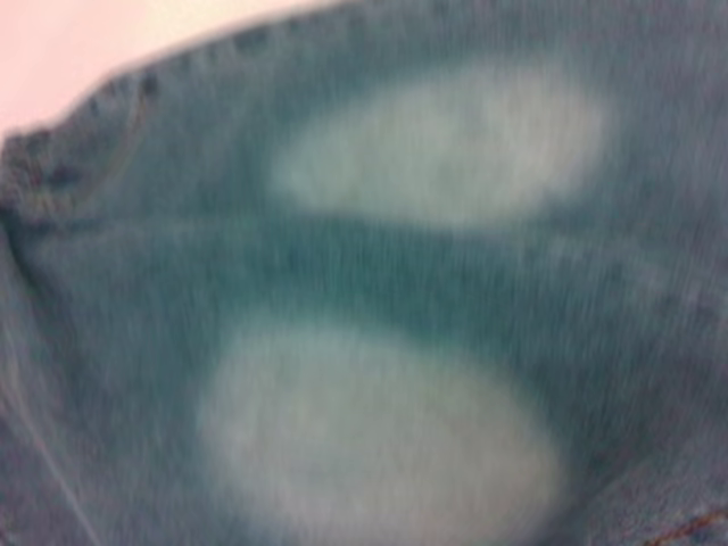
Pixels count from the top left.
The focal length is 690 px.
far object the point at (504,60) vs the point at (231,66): the point at (231,66)
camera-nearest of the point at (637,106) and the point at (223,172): the point at (637,106)
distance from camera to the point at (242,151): 39.9 centimetres
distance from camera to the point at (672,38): 30.7 centimetres
